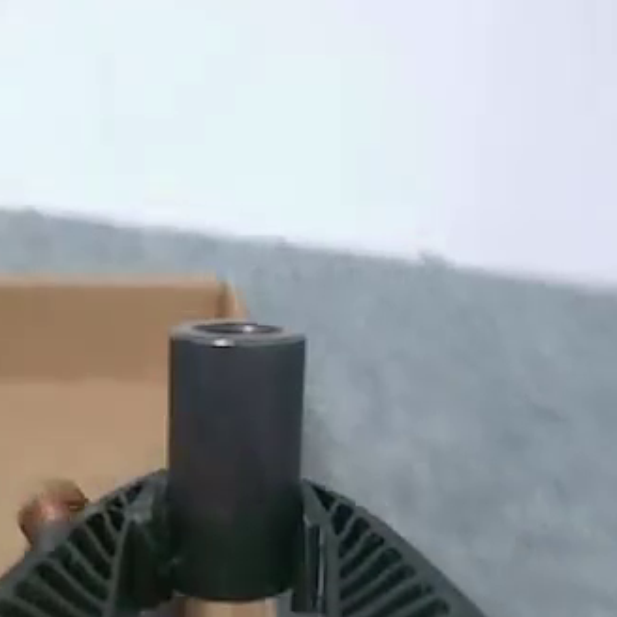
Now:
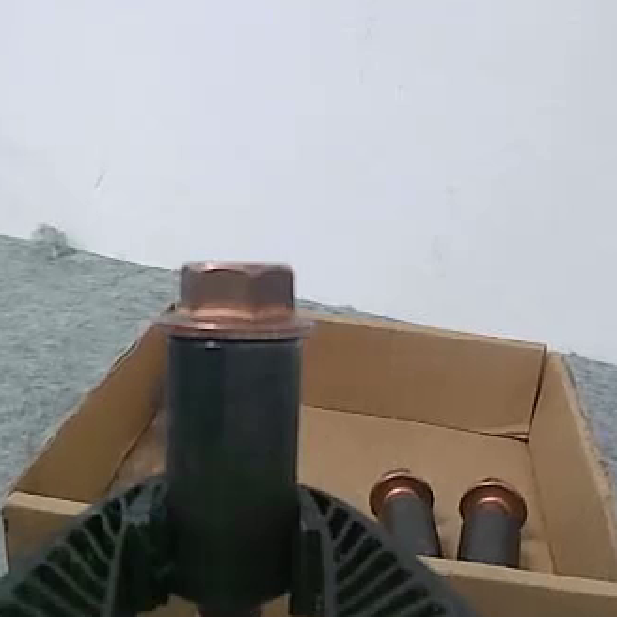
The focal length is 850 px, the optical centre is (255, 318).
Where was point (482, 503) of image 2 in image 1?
hidden
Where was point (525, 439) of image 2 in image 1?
hidden
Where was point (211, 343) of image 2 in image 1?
moved
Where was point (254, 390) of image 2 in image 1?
moved
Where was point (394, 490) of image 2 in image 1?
[48, 505]
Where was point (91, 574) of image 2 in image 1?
on the gripper
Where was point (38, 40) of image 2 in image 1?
out of view
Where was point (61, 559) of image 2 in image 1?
on the gripper
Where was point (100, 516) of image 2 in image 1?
on the gripper
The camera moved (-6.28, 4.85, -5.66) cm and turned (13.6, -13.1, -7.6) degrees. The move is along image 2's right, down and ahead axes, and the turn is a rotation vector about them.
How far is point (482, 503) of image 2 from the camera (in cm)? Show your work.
In image 1: hidden, so can't triangulate
Depth ≈ 28.6 cm
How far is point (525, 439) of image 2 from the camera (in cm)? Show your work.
In image 1: hidden, so can't triangulate
Depth ≈ 35.4 cm
